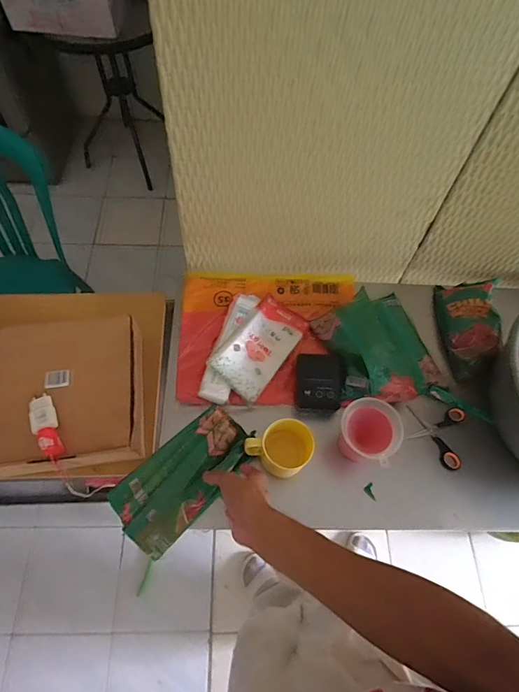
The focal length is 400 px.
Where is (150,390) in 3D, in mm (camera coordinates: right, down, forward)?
(-219, 90, 808)

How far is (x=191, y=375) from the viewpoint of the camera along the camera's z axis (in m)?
0.761

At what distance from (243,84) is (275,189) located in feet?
0.611

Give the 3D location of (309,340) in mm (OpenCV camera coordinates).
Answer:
(100, -12, 803)

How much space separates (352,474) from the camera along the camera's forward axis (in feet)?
2.342

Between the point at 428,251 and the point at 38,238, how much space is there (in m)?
1.158

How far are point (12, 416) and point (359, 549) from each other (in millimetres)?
1173

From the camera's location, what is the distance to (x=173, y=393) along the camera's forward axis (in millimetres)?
751

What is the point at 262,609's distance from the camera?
1145mm

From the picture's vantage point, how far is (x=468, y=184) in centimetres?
74.7

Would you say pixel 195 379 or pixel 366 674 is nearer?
pixel 366 674

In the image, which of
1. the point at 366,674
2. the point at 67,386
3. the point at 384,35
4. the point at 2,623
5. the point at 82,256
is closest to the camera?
the point at 366,674

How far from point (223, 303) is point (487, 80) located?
0.564 m

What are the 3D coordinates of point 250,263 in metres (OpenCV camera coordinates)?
(-0.020, -0.187, 0.905)

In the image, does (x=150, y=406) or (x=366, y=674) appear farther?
(x=150, y=406)

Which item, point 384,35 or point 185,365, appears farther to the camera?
point 185,365

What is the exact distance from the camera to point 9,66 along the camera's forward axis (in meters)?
1.659

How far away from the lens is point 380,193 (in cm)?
75.2

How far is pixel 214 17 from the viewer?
0.511 metres

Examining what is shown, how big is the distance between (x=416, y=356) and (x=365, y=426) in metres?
0.214

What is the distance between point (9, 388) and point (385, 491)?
2.231 ft

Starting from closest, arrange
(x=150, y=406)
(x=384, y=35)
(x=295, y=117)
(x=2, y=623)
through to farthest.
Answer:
(x=384, y=35) → (x=295, y=117) → (x=150, y=406) → (x=2, y=623)

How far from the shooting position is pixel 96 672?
1.236 meters
